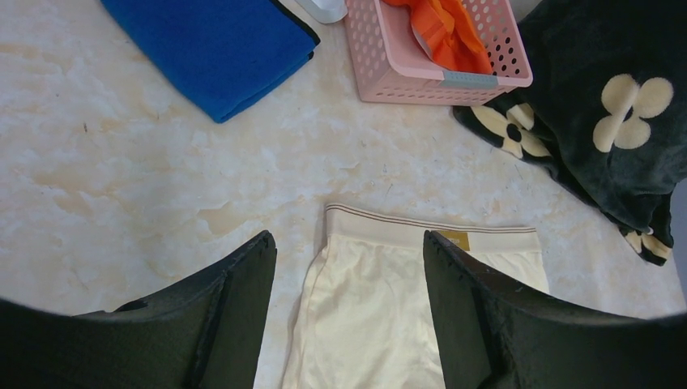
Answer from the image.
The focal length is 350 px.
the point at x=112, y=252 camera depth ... 278mm
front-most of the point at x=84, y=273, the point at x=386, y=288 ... the point at x=84, y=273
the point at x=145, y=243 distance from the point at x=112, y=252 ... 24mm
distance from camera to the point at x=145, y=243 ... 289mm
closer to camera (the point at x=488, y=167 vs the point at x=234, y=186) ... the point at x=234, y=186
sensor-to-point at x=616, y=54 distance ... 433mm
